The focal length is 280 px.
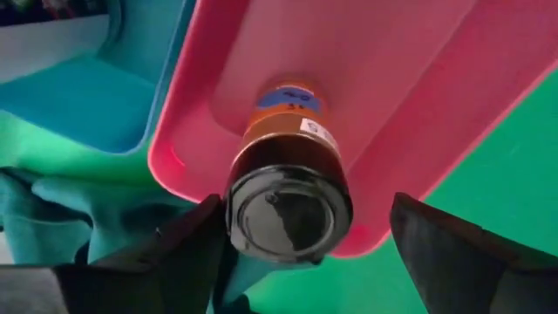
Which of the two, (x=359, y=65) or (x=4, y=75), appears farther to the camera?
(x=359, y=65)

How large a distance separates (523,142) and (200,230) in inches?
9.04

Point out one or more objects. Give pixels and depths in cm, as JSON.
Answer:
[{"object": "blue tray", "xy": [96, 96], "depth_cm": 14.5}, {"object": "magenta tray", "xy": [410, 78], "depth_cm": 17.0}]

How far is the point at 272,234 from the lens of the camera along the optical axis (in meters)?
0.094

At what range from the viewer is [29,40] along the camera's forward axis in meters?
0.108

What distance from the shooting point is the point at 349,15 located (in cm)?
15.7

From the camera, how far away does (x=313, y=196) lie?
3.45 inches

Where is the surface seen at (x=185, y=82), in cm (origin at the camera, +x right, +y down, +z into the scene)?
(-4.4, -3.5, 12.8)

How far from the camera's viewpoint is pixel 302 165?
8.6cm

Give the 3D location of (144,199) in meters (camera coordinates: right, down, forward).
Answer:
(-0.094, 0.027, 0.193)

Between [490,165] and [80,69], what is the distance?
27.5 centimetres

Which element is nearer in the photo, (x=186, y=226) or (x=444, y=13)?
(x=186, y=226)

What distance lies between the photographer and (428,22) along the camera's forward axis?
15.6cm

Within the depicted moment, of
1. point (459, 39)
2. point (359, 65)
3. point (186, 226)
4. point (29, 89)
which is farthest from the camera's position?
point (359, 65)

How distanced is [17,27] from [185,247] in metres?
0.101

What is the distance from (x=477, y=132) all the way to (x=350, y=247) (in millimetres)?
82

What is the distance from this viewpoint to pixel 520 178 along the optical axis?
214mm

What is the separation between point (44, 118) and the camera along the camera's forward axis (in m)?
0.120
